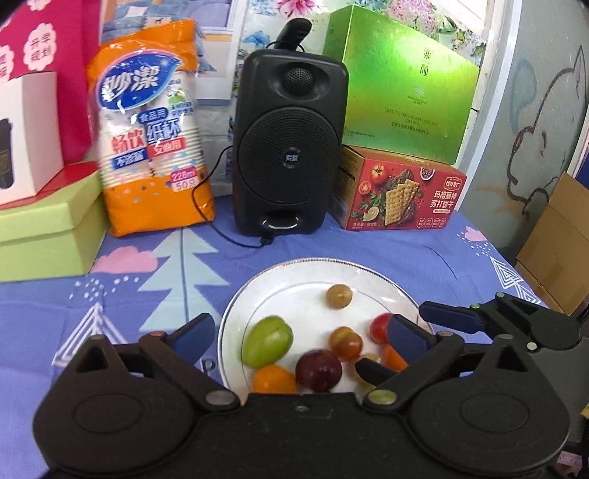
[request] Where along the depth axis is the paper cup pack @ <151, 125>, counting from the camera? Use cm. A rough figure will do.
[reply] Roughly 25cm.
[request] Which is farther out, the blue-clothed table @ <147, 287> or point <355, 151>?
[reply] Point <355, 151> is further.
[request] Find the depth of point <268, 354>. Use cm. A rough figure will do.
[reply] Maybe 20cm.
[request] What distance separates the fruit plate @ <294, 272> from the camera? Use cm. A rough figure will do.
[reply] 28cm.
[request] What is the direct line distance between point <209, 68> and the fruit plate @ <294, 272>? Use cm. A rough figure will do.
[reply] About 29cm.
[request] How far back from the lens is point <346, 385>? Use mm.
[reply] Close to 211mm.
